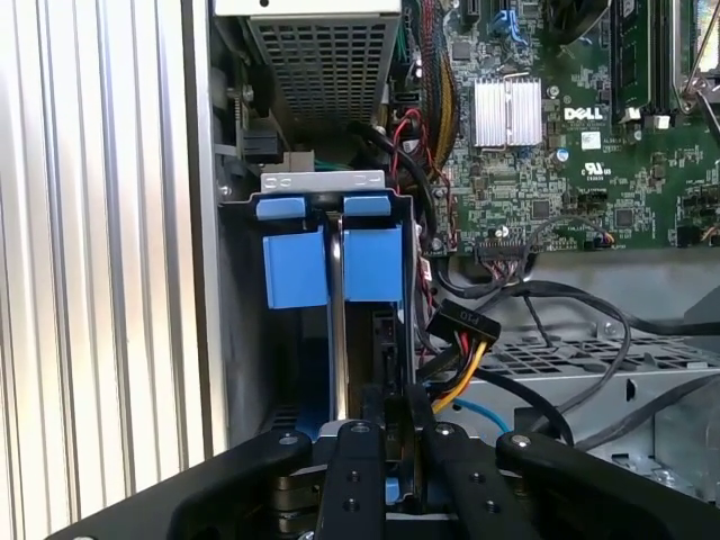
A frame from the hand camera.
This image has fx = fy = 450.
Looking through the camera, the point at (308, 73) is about 19.6 centimetres away.
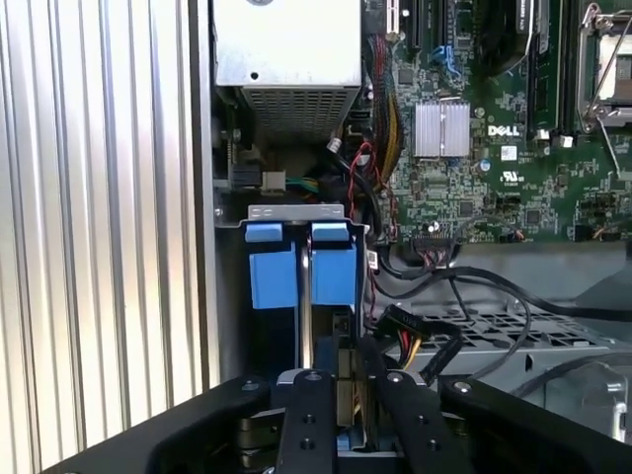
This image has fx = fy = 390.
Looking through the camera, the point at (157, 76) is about 32.6 centimetres away.
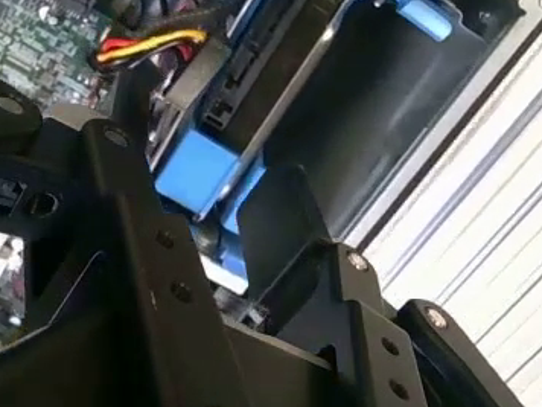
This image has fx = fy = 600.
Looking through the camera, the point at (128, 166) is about 10.4 centimetres away.
